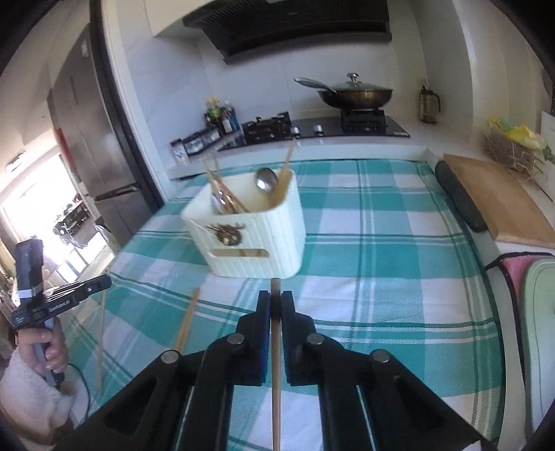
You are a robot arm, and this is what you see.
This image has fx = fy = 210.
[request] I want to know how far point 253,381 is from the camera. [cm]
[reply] 6.2 centimetres or so.
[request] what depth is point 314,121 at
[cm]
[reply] Approximately 89.5 centimetres.
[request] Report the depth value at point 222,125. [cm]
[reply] I'd estimate 108.2 centimetres.
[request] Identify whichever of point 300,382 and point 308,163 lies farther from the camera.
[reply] point 308,163
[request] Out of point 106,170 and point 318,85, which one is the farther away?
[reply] The farther one is point 106,170.
